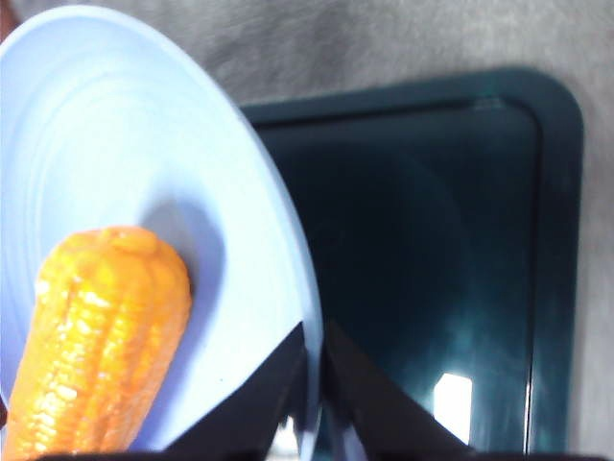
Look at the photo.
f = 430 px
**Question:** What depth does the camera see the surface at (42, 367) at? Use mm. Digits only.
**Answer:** 134

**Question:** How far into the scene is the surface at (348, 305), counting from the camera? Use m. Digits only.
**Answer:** 0.189

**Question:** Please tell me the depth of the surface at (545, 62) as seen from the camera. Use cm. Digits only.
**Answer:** 15.6

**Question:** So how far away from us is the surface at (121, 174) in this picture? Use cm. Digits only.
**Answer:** 17.3

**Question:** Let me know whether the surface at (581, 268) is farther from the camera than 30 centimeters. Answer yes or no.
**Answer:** no

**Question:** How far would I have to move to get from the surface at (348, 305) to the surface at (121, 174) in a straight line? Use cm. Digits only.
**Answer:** 10.9

